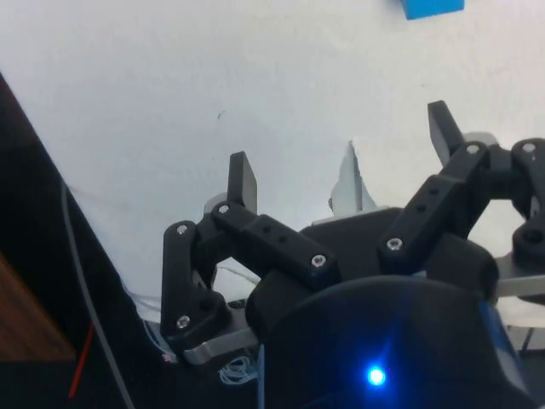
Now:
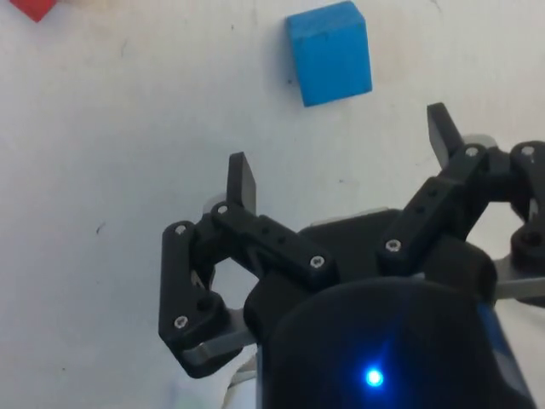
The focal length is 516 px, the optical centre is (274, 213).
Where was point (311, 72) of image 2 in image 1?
out of view
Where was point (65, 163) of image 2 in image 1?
[202, 57]
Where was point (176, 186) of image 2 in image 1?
[286, 82]
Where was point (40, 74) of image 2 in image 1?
out of view
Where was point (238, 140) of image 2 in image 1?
[342, 45]
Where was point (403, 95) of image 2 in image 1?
[486, 13]
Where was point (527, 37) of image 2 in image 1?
out of view
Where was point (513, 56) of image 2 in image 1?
out of view
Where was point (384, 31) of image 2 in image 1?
out of view
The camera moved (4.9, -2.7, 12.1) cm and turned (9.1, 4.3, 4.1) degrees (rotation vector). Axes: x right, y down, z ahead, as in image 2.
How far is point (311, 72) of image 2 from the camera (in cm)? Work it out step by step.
Match in image 1: out of view, so can't triangulate
Estimated depth ≈ 34.8 cm
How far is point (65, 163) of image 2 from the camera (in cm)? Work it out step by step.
Match in image 1: (202, 57)
Lens distortion: small
With the camera's turn undone = (202, 57) rotated by (-9.1, -4.3, -4.1) degrees = (157, 148)
Parallax in x = 157 − 65 = 92 px
Pixels from centre = 157 − 274 = -117 px
Depth = (focal length × move right − pixels from centre × move ahead) ÷ parallax = (516 × 4.9 − (-117) × 12.1) ÷ 92 = (2528.4 − (-1415.7)) ÷ 92 = 3944.1 ÷ 92 = 42.9 cm
